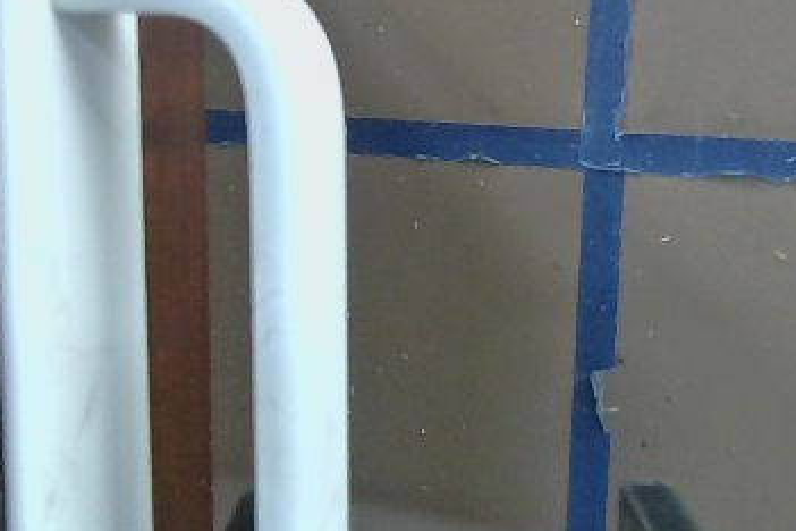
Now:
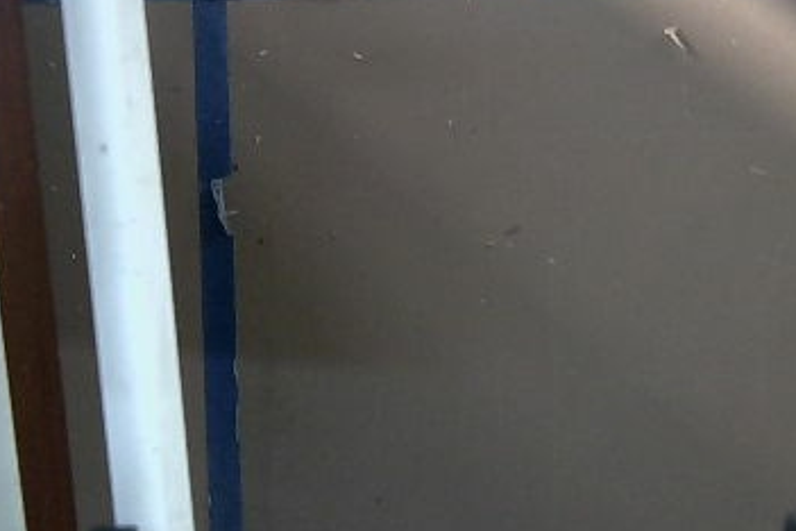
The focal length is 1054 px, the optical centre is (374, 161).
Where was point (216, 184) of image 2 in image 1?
[596, 376]
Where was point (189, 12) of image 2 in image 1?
[579, 184]
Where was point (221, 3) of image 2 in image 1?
[618, 178]
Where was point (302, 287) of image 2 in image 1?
[689, 500]
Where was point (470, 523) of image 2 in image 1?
out of view
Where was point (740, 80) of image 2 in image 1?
out of view
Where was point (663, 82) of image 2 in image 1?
out of view
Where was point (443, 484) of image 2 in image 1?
out of view
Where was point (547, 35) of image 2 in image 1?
out of view
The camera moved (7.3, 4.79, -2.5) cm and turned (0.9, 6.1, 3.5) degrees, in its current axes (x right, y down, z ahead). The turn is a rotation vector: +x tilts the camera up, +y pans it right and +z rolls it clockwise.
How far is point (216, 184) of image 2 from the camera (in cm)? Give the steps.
Same point in image 1: (596, 376)
Lens distortion: small
Corrected for the turn = (596, 376) rotated by (-0.9, -6.1, -3.5) degrees = (494, 379)
Parallax in x = 494 - 216 = 278 px
Pixels from centre = 494 - 374 = 120 px
Depth = (focal length * move right - pixels from centre * move ahead) / parallax = (1054 * 7.3 - 120 * (-2.5)) / 278 = (7694.2 - (-300)) / 278 = 7994.2 / 278 = 28.8 cm
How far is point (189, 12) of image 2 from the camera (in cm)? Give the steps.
Same point in image 1: (579, 184)
Lens distortion: small
Corrected for the turn = (579, 184) rotated by (-0.9, -6.1, -3.5) degrees = (466, 191)
Parallax in x = 466 - 189 = 277 px
Pixels from centre = 466 - 374 = 92 px
Depth = (focal length * move right - pixels from centre * move ahead) / parallax = (1054 * 7.3 - 92 * (-2.5)) / 277 = (7694.2 - (-230)) / 277 = 7924.2 / 277 = 28.6 cm
